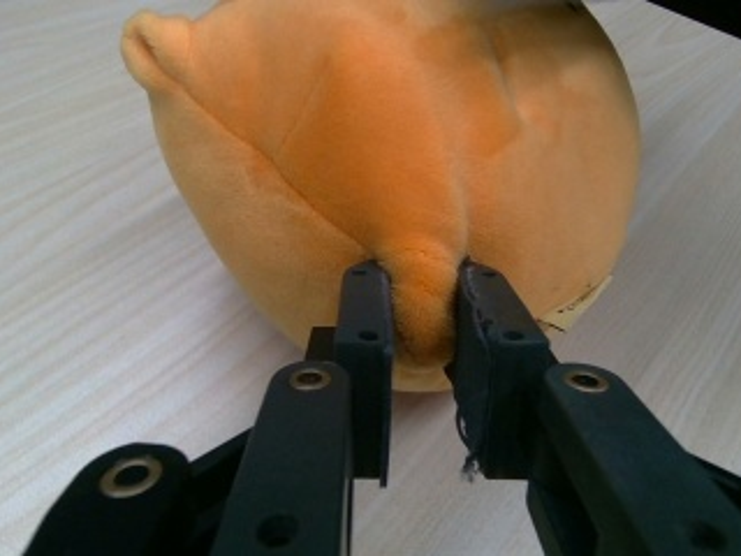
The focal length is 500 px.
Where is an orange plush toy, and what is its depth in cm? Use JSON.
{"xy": [399, 133], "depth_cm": 9.3}
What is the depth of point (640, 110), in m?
0.29
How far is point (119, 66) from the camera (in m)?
0.26
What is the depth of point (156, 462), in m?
0.06
